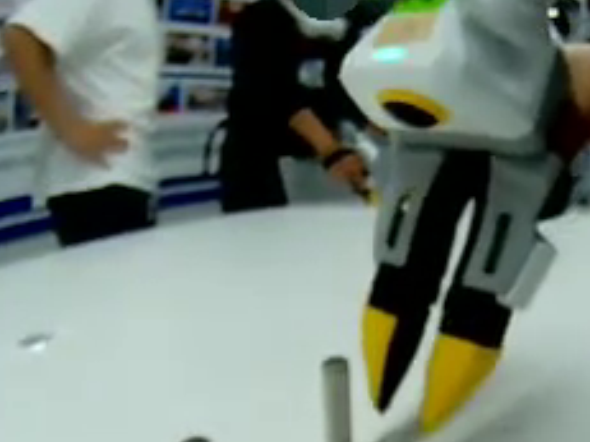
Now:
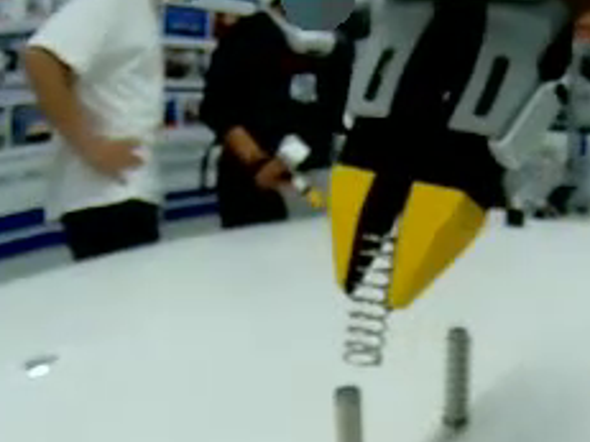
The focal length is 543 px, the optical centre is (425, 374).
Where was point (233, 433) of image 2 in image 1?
[224, 410]
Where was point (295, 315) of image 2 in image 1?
[291, 299]
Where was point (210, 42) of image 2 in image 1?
[215, 28]
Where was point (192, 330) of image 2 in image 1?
[188, 312]
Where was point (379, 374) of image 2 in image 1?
hidden
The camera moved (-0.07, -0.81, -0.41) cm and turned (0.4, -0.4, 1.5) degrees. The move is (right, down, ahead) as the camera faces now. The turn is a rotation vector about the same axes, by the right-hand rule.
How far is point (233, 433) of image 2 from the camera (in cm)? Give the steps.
In image 1: (224, 410)
Lens distortion: too large to triangulate
Depth by eye ≈ 30.2 cm
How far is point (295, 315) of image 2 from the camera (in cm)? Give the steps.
In image 1: (291, 299)
Lens distortion: small
Without the rotation = (291, 299) rotated by (-0.4, 0.4, -1.5) degrees = (293, 306)
Parallax in y = 306 - 315 = -9 px, too small to triangulate
Depth by eye ≈ 52.9 cm
